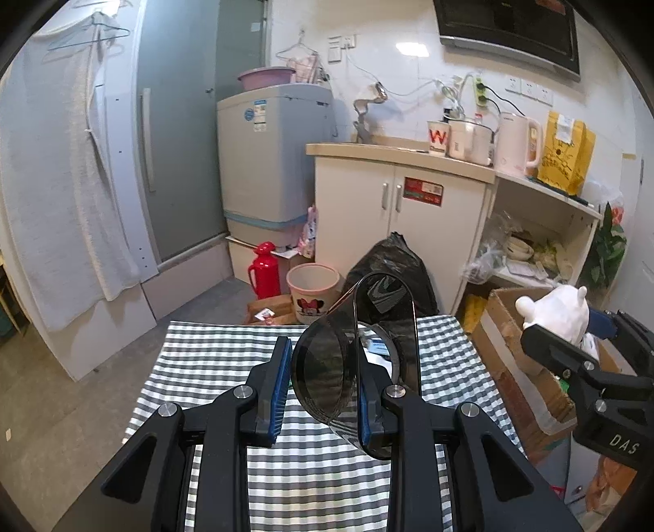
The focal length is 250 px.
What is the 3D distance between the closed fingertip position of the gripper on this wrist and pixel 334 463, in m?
0.22

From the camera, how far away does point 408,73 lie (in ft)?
2.84

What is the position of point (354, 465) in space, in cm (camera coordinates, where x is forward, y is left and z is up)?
(24.3, -4.5, -22.3)

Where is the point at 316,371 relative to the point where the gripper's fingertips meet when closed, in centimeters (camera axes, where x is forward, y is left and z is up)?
(-2.3, 0.0, -0.5)

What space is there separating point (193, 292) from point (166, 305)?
18.6 cm

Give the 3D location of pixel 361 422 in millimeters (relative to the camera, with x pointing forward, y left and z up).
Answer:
(71, -14, -45)

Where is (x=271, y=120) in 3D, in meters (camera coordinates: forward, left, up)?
(0.864, 0.186, 0.653)

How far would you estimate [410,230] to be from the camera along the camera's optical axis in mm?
888

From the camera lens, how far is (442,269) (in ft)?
2.88

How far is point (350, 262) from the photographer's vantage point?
1.12 metres

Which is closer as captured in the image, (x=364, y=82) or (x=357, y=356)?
(x=357, y=356)

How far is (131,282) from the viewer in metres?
0.94

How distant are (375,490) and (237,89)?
5.527 feet

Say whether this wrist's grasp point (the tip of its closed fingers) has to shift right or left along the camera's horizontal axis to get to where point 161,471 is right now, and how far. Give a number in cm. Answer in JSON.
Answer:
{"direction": "left", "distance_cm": 3.9}

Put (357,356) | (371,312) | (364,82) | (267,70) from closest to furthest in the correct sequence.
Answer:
(357,356) < (371,312) < (267,70) < (364,82)

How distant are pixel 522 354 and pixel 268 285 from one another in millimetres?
1029

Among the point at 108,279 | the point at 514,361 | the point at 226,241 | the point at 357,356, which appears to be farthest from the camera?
the point at 226,241

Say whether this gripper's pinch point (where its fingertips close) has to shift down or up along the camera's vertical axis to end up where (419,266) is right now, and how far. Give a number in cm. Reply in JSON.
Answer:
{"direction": "up", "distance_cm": 8.4}

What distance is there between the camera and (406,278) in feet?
2.78

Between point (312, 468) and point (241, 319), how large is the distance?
3.465 feet

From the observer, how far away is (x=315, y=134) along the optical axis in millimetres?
1049

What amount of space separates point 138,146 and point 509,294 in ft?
4.55

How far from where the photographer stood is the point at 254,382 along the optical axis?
0.289ft

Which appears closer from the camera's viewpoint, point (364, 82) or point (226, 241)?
point (364, 82)

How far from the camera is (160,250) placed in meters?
1.11

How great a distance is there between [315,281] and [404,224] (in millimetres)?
506

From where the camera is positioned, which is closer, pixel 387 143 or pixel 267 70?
pixel 267 70
